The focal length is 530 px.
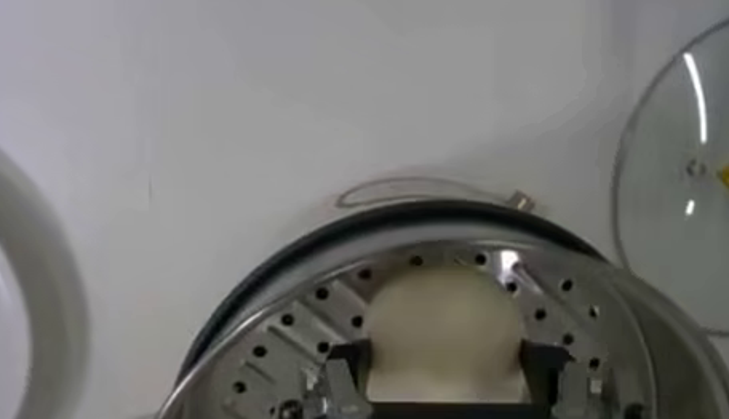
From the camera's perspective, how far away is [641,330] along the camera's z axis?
0.963 feet

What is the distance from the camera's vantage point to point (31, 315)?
41.1 cm

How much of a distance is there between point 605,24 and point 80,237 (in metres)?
0.43

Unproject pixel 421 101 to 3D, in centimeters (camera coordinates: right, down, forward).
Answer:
(4.5, -8.3, 41.0)

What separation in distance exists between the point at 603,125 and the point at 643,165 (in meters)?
0.05

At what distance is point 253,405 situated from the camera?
29.2 centimetres

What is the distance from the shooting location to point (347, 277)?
28.3cm

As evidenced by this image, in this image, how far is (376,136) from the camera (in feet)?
1.35

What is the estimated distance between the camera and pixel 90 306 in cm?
41.8

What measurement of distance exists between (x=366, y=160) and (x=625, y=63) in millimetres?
226

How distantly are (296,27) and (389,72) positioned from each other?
0.241 ft

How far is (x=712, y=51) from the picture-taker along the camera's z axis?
42.0 centimetres

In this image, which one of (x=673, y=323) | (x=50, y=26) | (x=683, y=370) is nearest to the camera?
(x=673, y=323)

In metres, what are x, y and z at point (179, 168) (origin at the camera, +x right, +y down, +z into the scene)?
(-0.133, -0.029, 0.405)

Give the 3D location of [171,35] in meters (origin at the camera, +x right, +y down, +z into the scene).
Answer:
(-0.132, -0.120, 0.389)

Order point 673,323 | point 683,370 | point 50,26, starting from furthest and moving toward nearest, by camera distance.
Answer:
1. point 50,26
2. point 683,370
3. point 673,323

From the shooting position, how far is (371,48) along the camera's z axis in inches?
15.79

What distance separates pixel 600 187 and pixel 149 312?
1.239 feet

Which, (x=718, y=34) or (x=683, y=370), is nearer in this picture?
(x=683, y=370)

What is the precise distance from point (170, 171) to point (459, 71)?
0.750 feet

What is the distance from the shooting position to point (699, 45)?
0.42 meters

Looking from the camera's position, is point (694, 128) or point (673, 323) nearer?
point (673, 323)

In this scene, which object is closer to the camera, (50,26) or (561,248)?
(561,248)
